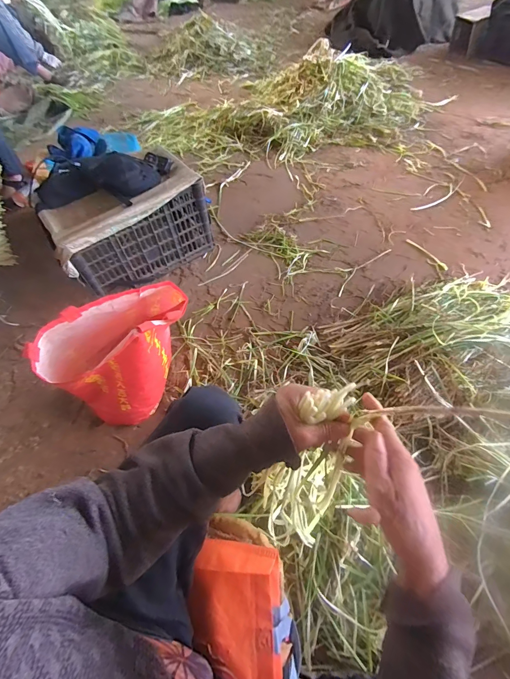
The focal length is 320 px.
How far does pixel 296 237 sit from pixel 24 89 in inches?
82.19

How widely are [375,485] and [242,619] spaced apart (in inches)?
14.11

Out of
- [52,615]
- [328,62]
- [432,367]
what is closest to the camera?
[52,615]

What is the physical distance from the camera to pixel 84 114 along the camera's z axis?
81.18 inches

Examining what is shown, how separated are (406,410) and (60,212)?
1106mm

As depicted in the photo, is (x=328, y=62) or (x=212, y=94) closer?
(x=328, y=62)

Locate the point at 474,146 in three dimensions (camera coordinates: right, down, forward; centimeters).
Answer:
(116.4, -102.3, 169.7)

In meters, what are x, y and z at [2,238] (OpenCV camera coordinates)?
(-0.812, -0.324, 1.028)

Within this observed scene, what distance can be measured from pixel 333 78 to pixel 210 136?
0.805 metres

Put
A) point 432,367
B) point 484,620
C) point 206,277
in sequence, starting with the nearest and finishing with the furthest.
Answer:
1. point 484,620
2. point 432,367
3. point 206,277

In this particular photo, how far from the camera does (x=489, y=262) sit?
47.55 inches

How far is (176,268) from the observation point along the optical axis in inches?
48.11

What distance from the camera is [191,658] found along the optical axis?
41.3 centimetres

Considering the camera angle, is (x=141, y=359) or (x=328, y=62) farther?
(x=328, y=62)

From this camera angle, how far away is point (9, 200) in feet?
4.807

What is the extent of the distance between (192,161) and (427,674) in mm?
1967

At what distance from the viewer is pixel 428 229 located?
4.335ft

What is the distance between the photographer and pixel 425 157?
64.49 inches

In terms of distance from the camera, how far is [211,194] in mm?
1500

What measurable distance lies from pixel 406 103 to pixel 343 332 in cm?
183.4

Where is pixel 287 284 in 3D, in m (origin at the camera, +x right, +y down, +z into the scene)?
(0.118, -0.203, 1.178)

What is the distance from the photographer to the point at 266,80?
7.410ft

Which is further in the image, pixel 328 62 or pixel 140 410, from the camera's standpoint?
pixel 328 62
